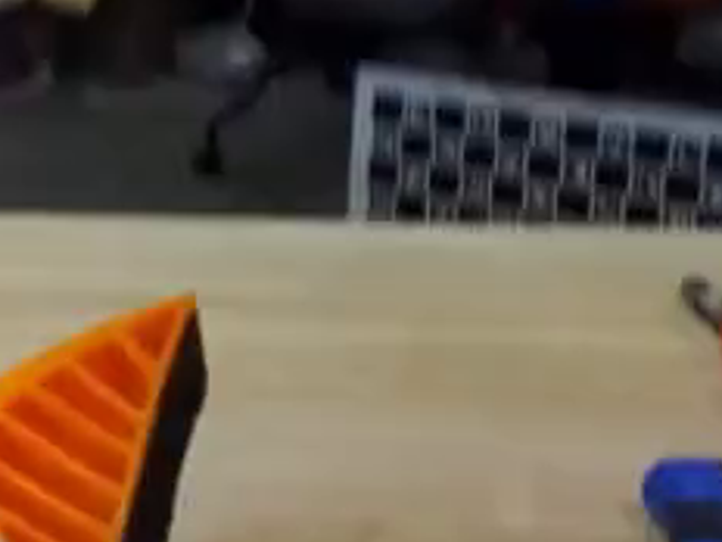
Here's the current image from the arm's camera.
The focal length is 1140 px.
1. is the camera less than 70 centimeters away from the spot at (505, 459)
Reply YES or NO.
YES
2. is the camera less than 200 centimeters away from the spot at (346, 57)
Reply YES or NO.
NO
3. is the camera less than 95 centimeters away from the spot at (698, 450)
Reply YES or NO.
YES
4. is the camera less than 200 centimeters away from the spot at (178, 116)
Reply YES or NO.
NO
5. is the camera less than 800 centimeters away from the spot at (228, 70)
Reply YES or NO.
YES
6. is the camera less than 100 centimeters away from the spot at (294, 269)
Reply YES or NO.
YES
